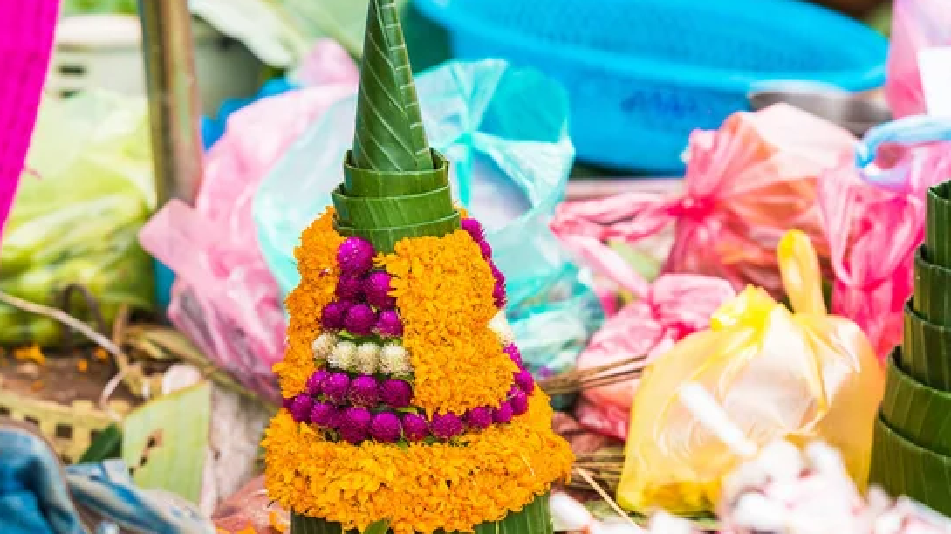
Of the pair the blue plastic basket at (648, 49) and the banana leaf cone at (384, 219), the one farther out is the blue plastic basket.
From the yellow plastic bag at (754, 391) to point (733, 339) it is 0.04 m.
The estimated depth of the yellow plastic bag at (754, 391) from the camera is 1.20 m.
